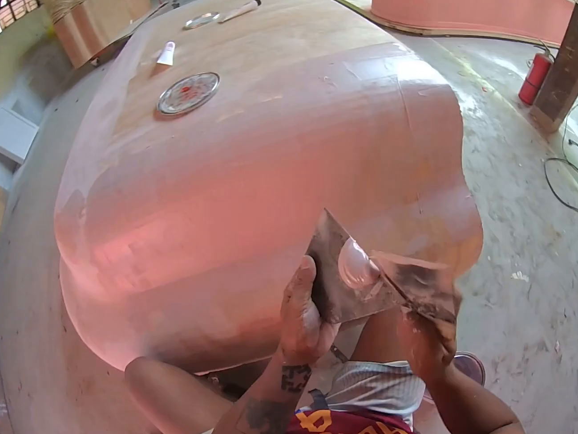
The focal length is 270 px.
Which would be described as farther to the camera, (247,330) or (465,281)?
(465,281)

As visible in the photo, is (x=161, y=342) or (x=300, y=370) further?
(x=161, y=342)

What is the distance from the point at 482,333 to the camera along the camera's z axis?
703 millimetres

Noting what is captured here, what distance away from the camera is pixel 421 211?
1.606 ft

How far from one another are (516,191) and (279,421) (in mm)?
1316

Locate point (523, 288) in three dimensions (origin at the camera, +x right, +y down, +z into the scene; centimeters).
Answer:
(88.3, 27.3, 72.9)

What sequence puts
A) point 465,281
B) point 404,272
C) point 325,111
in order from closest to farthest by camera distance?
point 404,272
point 325,111
point 465,281

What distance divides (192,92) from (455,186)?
0.597 meters

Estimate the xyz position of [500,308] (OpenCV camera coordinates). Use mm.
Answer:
(750, 331, 724)

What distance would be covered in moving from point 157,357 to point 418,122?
2.334ft

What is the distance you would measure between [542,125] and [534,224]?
0.775 m

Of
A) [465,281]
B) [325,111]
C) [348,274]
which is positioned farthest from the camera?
[465,281]

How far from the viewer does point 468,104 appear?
1252mm

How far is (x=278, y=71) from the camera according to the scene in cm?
52.0

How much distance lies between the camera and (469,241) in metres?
0.507

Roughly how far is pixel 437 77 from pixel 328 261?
17.70 inches

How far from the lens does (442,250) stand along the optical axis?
504 millimetres

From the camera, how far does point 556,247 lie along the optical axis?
0.756 meters

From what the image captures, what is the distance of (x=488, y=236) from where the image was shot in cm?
85.4

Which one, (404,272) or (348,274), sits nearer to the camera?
(404,272)

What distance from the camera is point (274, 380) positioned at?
1.002 feet

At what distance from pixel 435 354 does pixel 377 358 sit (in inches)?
8.45

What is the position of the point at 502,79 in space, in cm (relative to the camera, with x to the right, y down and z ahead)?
(150.0, -103.4, 134.2)
